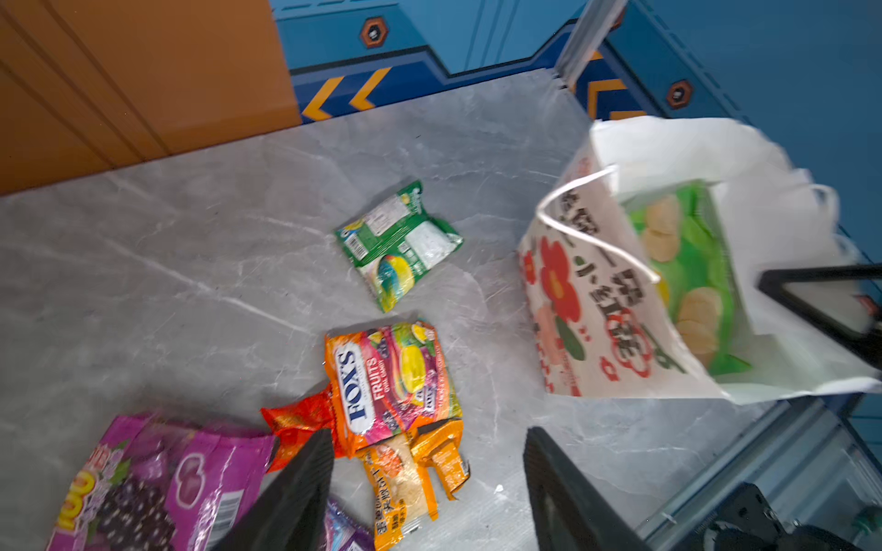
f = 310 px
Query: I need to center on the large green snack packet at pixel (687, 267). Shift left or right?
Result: right
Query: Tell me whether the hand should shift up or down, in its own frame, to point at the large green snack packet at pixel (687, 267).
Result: down
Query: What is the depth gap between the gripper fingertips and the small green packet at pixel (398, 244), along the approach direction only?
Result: approx. 34.2 cm
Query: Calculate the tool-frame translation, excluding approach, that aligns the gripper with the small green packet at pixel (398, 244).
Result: left: 3.9 cm, down: 7.6 cm
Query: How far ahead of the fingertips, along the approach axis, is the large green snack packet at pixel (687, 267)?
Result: approx. 18.6 cm
